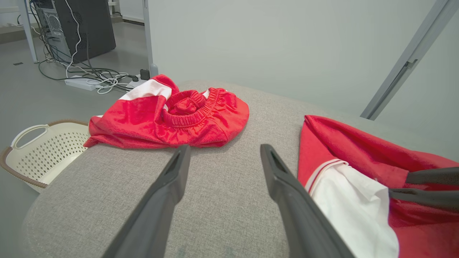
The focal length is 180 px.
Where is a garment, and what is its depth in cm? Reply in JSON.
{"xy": [160, 117], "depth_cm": 26.1}
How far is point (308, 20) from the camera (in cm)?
57.3
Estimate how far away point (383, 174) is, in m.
0.212
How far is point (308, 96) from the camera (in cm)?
70.8
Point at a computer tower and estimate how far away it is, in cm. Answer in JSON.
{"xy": [91, 13], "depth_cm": 126.8}
